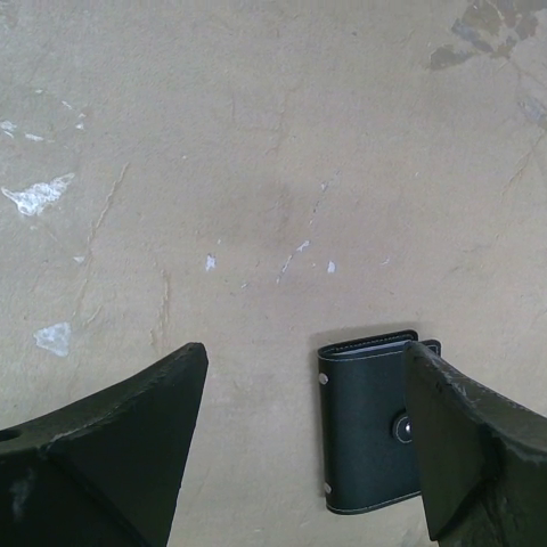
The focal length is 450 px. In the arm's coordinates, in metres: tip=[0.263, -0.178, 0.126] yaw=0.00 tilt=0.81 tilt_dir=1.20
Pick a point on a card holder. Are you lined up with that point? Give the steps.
Card holder: at (370, 466)
Spot straight below the gripper: (241, 305)
Offset right in the image ≈ 0.076 m
Offset up in the image ≈ -0.104 m
Image right, in the arm's axes = (cos(yaw), sin(yaw)) = (cos(0.00), sin(0.00)) = (1.000, 0.000)
Image up, in the arm's axes = (-sin(yaw), cos(yaw)) = (0.000, 1.000)
Move = offset right · image right + offset up · image up = 0.076 · (1.000, 0.000) + (-0.104) · (0.000, 1.000) = (0.076, -0.104) m
Goal = tip + move = (0.263, -0.178) + (0.076, -0.104) = (0.339, -0.282) m
Distance to move = √(0.076² + (-0.104)²) = 0.129 m
Lined up (within 0.02 m)? 0.129 ≥ 0.02, so no
